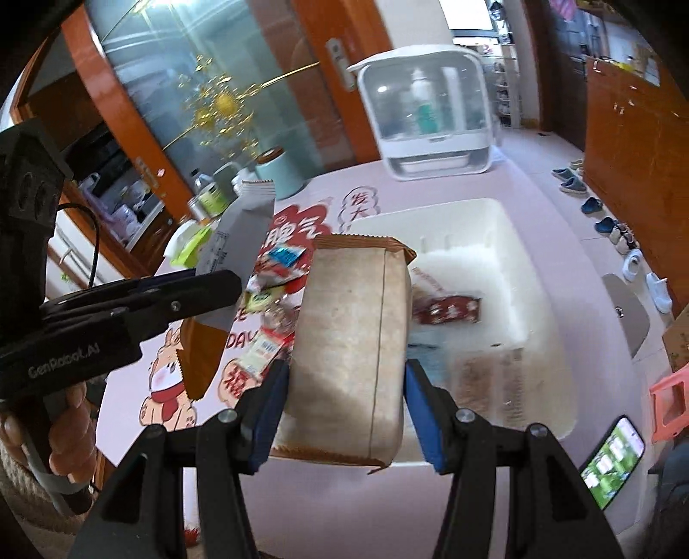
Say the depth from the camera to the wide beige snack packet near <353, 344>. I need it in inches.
I'd estimate 4.6 in.

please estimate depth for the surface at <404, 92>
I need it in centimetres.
40.8 cm from the camera.

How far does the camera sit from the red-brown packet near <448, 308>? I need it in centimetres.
That's 32.0 cm.

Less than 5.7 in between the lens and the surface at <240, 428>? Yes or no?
Yes

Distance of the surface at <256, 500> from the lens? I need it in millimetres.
Its depth is about 252 mm.

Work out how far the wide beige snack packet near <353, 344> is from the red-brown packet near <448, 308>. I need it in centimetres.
Roughly 23.9 cm.

